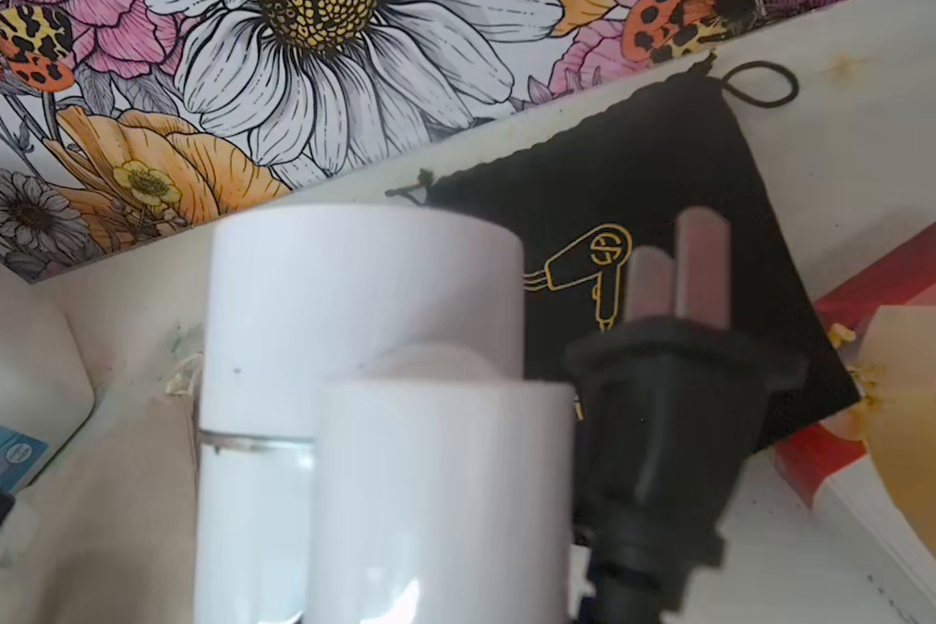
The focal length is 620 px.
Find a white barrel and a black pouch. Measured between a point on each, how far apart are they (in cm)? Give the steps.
White barrel: pixel (436, 610), depth ≈ 6.7 cm
Black pouch: pixel (590, 194), depth ≈ 37.3 cm
Offset across the image ≈ 13.9 cm
Depth offset = 37.3 − 6.7 = 30.6 cm
Straight-line distance = √(offset across the image² + depth offset²) = √(13.9² + 30.6²) = 33.6 cm
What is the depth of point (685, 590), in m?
0.07
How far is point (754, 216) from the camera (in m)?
0.28
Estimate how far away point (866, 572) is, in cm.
22.3
